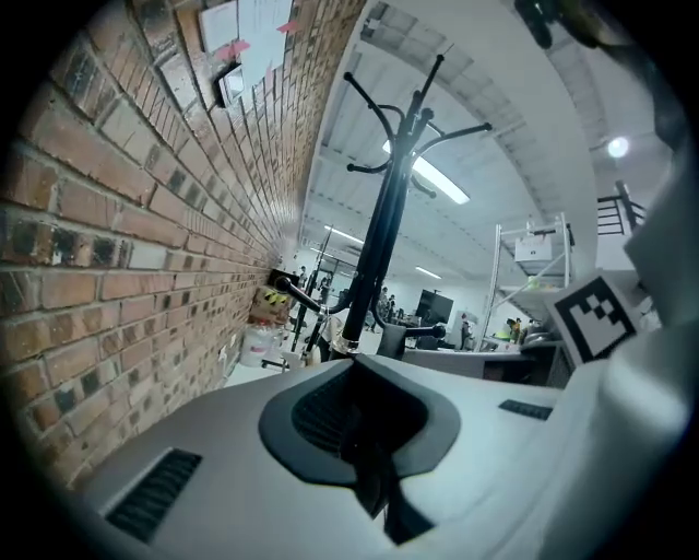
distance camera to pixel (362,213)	11.7 ft
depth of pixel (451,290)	13.0 ft
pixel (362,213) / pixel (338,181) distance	3.5 ft
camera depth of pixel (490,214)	6.8 ft
